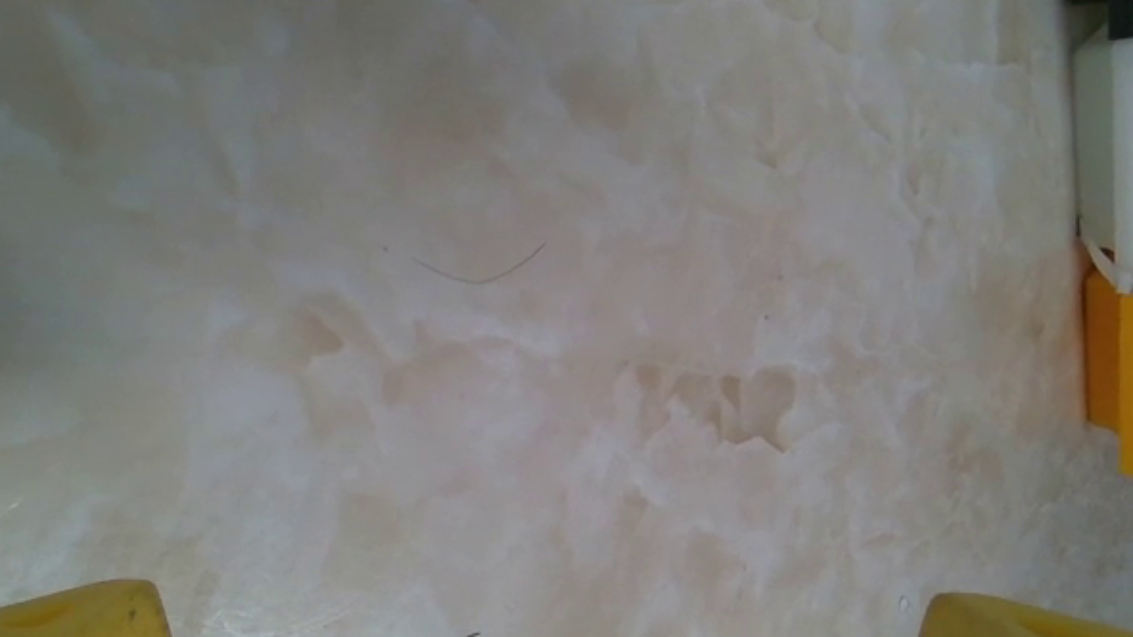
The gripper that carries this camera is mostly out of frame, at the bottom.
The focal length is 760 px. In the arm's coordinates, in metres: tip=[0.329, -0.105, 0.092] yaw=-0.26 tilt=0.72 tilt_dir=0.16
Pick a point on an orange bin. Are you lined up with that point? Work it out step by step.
Orange bin: pixel (1126, 363)
Where the gripper would land if lowered vertically: (303, 462)
Offset right in the image: about 0.411 m
Offset up in the image: about -0.022 m (measured parallel to the ground, though from here the point appears above the landing spot)
Image right, in the arm's axes = (cos(yaw), sin(yaw)) = (cos(-0.26), sin(-0.26)) = (0.966, -0.257)
Image up, in the arm's axes = (-sin(yaw), cos(yaw)) = (0.257, 0.966)
Move = offset right * image right + offset up * image up = 0.411 * (0.966, -0.257) + (-0.022) * (0.257, 0.966) = (0.391, -0.127) m
Goal = tip + move = (0.329, -0.105) + (0.391, -0.127) = (0.720, -0.232) m
Length of the move = sqrt(0.391^2 + (-0.127)^2) = 0.411 m
Lined up (within 0.02 m)? 0.411 >= 0.02, so no
